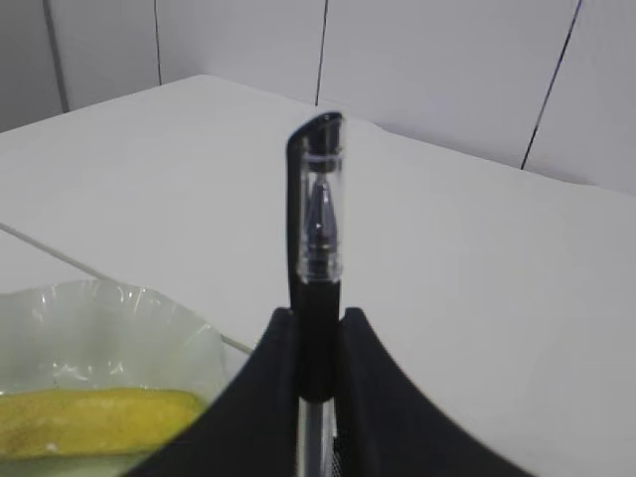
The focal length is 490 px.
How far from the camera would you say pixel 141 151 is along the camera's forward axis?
2.368 ft

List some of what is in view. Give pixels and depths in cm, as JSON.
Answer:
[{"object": "black-capped pen", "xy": [318, 219], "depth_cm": 10.4}]

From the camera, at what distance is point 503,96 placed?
32.09 inches

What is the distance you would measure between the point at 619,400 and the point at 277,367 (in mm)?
432

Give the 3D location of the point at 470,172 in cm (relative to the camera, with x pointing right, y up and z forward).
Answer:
(24.1, 7.5, 78.1)

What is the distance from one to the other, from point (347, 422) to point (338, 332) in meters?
0.020

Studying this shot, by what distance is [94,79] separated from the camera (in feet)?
4.194

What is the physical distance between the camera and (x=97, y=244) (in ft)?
1.711

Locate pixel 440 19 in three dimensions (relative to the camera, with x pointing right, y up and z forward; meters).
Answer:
(0.201, 0.332, 0.814)

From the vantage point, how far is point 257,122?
87.0 cm

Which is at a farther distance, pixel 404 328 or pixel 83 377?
pixel 404 328

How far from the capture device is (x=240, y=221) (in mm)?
590

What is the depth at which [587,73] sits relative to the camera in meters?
0.745

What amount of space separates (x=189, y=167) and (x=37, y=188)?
188 mm

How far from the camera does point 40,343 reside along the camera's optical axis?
0.370m

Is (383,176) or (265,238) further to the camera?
(383,176)

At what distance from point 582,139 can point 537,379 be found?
505 mm
